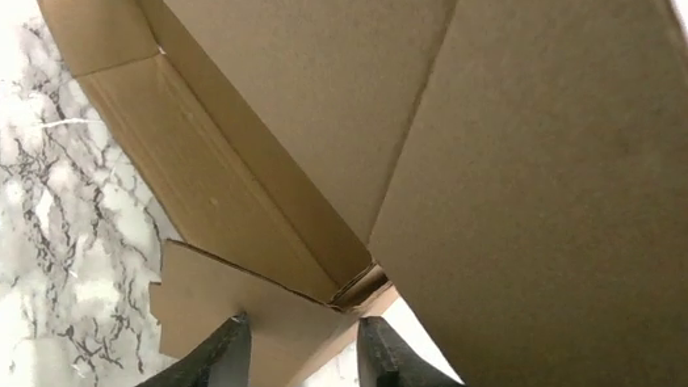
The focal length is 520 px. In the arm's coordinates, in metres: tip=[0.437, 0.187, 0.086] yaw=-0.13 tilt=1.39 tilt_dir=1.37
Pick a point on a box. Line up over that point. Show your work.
Box: pixel (495, 108)
Going straight down, the gripper lands at: (303, 325)
Error right in the image ≈ 0.001 m
Error up in the image ≈ -0.001 m
Image right, in the arm's axes = (cos(yaw), sin(yaw)) = (cos(-0.13), sin(-0.13)) = (0.992, -0.130)
Image up, in the arm's axes = (-sin(yaw), cos(yaw)) = (0.130, 0.992)
Move = error right × image right + error up × image up = 0.001 × (0.992, -0.130) + (-0.001) × (0.130, 0.992) = (0.001, -0.001) m
New position = tip + move = (0.437, 0.187) + (0.001, -0.001) = (0.438, 0.186) m
Distance to move = √(0.001² + (-0.001)²) = 0.001 m
Lined up before the move (within 0.02 m)? 0.001 < 0.02, so yes
